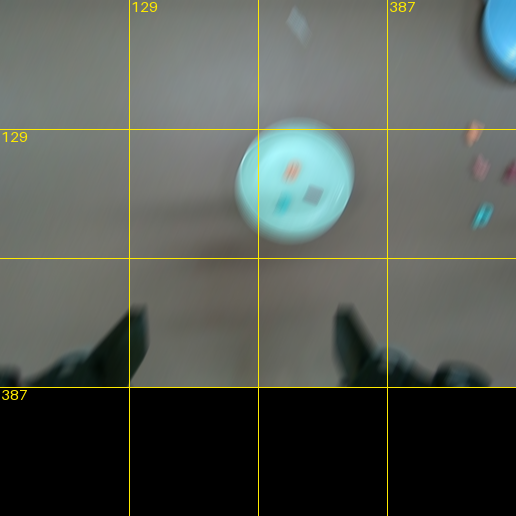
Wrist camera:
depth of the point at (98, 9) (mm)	510
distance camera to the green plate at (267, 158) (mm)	555
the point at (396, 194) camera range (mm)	583
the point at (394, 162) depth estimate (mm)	572
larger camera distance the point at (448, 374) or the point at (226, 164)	point at (226, 164)
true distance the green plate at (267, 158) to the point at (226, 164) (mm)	74
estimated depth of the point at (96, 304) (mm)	597
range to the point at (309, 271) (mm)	602
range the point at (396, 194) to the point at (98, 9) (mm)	595
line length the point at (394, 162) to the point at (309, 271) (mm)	253
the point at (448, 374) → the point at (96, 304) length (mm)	637
